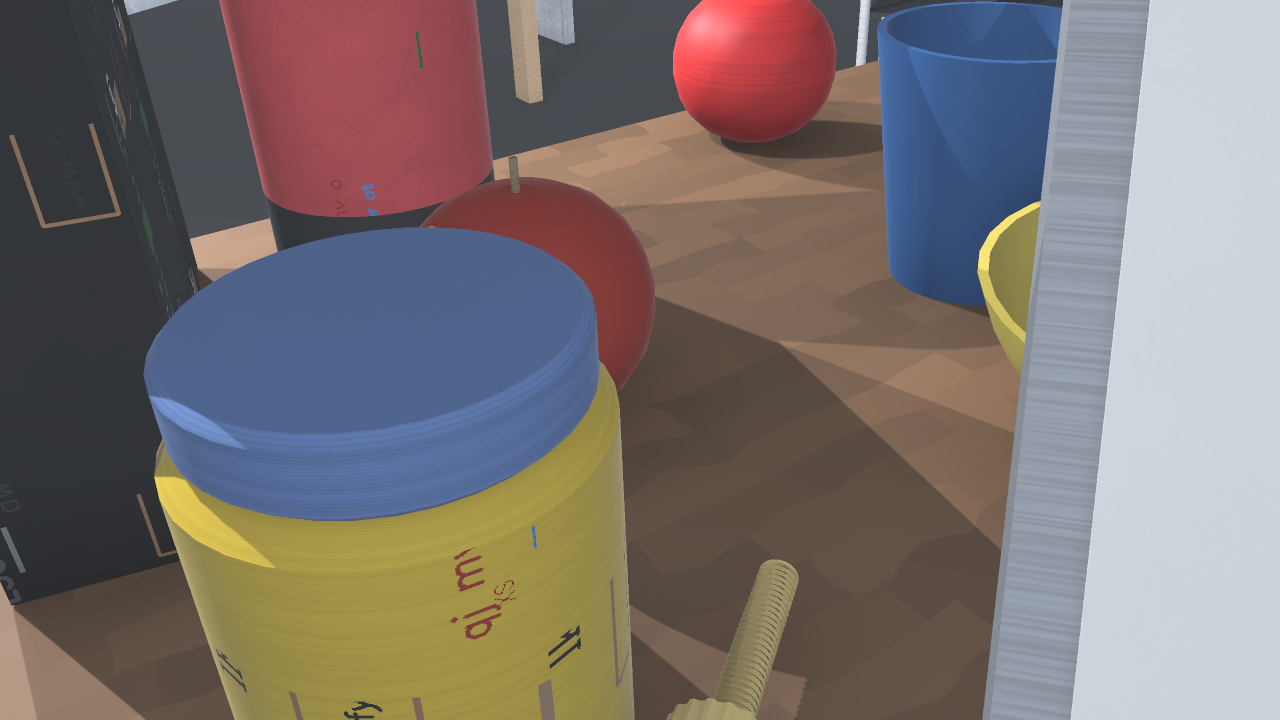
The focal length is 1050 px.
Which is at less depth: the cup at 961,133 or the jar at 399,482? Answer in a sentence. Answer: Between the cup at 961,133 and the jar at 399,482, the one closer to the camera is the jar.
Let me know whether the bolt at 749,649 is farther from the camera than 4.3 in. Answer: Yes.
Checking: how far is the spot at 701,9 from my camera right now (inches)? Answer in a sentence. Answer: The spot at 701,9 is at a depth of 20.1 in.
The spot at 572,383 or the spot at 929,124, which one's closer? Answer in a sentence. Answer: The spot at 929,124 and the spot at 572,383 differ in depth, and the closer of them is the spot at 572,383.
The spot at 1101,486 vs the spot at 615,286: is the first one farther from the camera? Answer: No.
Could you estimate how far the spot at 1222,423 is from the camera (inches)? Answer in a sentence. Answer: The distance between the lens and the spot at 1222,423 is 4.8 in.
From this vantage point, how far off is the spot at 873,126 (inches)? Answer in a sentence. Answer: The camera is separated from the spot at 873,126 by 21.9 in.
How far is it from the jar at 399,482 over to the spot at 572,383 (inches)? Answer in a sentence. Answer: In the real scene, the jar at 399,482 and the spot at 572,383 are separated by 1.2 in, point to point.
